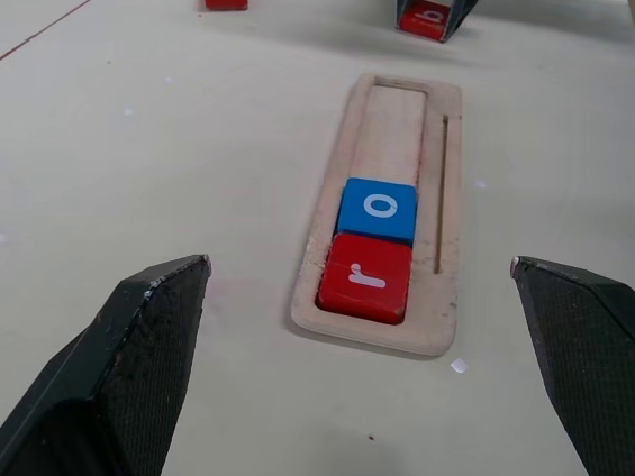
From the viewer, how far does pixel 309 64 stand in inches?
10.52

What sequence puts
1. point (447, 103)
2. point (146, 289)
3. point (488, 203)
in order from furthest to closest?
point (447, 103) → point (488, 203) → point (146, 289)

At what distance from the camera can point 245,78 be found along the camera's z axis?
0.833 ft

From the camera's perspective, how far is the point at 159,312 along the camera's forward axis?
0.243ft

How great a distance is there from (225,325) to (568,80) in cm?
26.1

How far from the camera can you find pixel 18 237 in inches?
6.85

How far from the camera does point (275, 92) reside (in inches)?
9.68

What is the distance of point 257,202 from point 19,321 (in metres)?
0.099

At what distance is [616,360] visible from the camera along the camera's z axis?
67mm

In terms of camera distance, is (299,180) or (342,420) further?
(299,180)

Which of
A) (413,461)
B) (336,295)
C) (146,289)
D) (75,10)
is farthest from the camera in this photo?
(75,10)

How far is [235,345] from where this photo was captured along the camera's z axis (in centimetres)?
15.1

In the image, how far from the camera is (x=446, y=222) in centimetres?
18.9

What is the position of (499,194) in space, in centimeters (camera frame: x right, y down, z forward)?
(8.5, -2.0, 20.5)

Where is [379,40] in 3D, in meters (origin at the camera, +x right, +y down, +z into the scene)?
(0.041, -0.131, 0.291)

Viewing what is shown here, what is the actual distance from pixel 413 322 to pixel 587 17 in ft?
1.055

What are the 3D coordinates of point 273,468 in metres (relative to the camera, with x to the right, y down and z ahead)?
(-0.013, 0.068, 0.127)

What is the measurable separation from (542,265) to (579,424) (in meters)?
0.031

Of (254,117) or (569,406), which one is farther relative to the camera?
(254,117)

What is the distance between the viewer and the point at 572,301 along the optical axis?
0.079 metres

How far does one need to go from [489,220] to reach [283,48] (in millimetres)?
170

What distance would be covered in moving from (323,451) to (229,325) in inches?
2.08

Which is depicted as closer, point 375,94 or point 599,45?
point 375,94
